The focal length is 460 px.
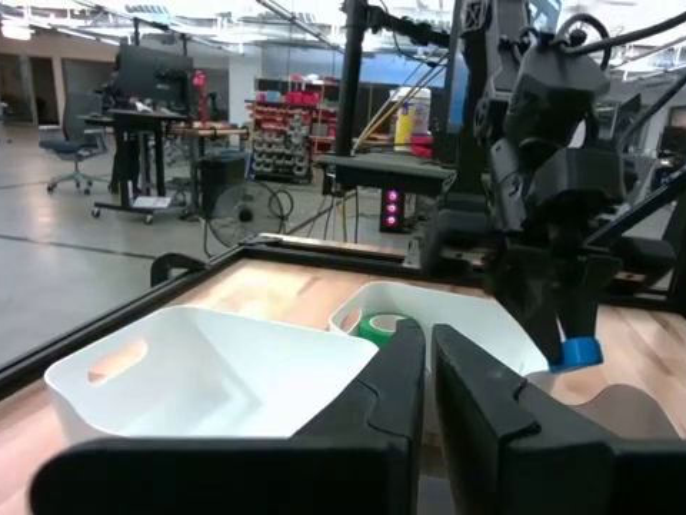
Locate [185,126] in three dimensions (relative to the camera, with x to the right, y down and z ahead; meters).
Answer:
(-1.158, -0.967, 3.545)

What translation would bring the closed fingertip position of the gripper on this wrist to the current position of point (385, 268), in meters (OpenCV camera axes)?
(0.048, -0.003, 0.621)

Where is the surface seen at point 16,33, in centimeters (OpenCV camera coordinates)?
(-305.5, -210.4, 464.1)

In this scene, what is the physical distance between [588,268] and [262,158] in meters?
4.010

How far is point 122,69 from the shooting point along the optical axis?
3235mm

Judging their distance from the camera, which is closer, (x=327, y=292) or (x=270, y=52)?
(x=327, y=292)

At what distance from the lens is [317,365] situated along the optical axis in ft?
1.256

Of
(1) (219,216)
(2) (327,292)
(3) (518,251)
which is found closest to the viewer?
(3) (518,251)

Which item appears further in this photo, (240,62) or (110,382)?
(240,62)

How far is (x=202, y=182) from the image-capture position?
11.353ft

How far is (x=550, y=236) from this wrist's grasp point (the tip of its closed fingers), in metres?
0.241

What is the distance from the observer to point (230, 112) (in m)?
4.526

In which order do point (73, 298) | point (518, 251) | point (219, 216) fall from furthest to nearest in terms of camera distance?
point (219, 216), point (73, 298), point (518, 251)

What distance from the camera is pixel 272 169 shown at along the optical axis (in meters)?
4.138

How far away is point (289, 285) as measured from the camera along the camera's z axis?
26.46 inches

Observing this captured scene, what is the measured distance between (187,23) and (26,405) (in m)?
4.700

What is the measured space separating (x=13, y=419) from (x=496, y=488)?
0.435 metres

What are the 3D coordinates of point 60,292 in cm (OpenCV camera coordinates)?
(-138.7, 17.4, 240.6)

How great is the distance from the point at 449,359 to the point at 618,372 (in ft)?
1.539

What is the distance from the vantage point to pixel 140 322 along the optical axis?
38.6 centimetres

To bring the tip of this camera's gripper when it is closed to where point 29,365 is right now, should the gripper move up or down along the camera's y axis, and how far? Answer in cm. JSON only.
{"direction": "down", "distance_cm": 7.6}

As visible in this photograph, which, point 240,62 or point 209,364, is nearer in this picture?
point 209,364

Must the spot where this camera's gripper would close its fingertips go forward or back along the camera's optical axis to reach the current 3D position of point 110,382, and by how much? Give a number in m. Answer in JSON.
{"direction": "forward", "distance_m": 0.253}

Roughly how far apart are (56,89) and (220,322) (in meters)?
5.431

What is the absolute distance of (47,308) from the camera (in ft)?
7.376

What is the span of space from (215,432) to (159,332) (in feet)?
0.315

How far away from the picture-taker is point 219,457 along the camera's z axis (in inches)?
1.43
